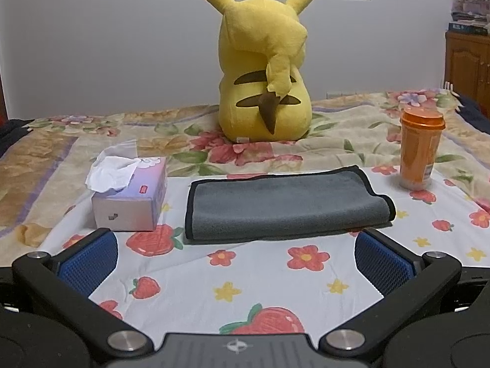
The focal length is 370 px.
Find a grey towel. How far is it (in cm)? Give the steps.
Position in the image: (285, 205)
Endpoints: (185, 215), (388, 196)
Size in the image = sqrt((388 - 185)**2 + (215 - 196)**2) = 204 px
Real size ~ 30.5 cm
Distance from the camera = focal length * real size / size in the image = 370 * 30.5 / 204 = 55.3 cm
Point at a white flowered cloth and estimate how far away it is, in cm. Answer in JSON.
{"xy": [260, 279], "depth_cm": 41.3}
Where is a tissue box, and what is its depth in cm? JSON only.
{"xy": [131, 195], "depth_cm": 50.2}
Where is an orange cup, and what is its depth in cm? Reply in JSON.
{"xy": [420, 147], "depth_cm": 57.8}
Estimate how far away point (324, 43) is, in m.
1.883
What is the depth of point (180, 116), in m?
1.126
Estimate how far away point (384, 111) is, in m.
1.098
